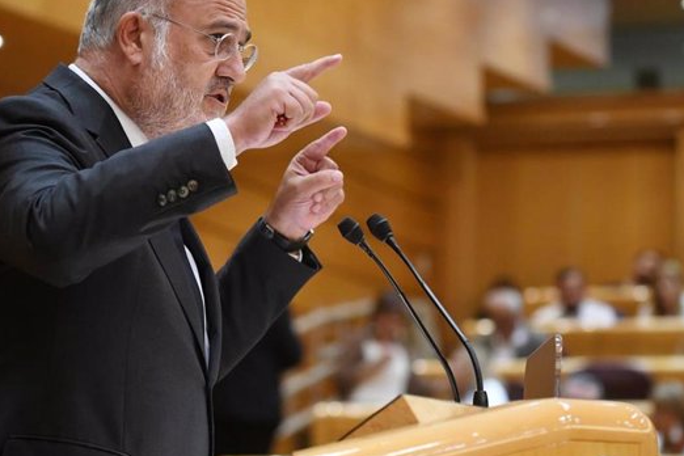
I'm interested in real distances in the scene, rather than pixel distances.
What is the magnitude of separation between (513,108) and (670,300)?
5389 mm

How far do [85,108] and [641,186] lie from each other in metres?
15.4

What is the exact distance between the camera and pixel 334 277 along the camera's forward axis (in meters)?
13.1

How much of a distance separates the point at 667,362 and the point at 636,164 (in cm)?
753

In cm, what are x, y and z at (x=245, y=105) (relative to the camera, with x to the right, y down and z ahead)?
(-9, -11, 256)

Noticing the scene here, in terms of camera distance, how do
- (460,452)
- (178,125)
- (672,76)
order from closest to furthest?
(460,452)
(178,125)
(672,76)

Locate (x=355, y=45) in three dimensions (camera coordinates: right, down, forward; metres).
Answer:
(0.05, -0.63, 9.78)

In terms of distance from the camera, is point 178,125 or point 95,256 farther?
point 178,125

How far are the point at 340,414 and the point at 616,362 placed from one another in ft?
5.40

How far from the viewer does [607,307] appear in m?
13.7

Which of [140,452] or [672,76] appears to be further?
[672,76]

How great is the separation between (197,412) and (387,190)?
12.5m

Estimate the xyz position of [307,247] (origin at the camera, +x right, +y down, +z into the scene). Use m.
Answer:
(-0.04, 0.02, 3.30)

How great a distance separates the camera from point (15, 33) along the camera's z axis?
20.2ft

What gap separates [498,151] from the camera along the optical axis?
1844 centimetres

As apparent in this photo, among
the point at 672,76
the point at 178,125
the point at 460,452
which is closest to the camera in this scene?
the point at 460,452

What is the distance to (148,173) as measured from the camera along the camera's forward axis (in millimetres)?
2467

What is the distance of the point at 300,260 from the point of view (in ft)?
10.7

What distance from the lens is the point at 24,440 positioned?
252cm

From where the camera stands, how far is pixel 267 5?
8252mm

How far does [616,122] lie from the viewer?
1785 cm

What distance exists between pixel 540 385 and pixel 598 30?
11527 millimetres
